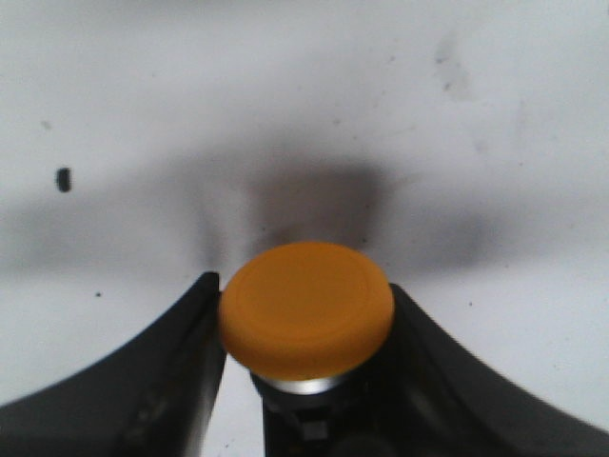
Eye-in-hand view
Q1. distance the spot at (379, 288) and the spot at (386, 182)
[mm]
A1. Around 32 millimetres

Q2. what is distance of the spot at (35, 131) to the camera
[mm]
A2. Around 103 millimetres

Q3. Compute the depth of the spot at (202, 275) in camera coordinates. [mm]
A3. Around 117 millimetres

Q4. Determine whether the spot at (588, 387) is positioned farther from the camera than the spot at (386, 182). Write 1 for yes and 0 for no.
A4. 1

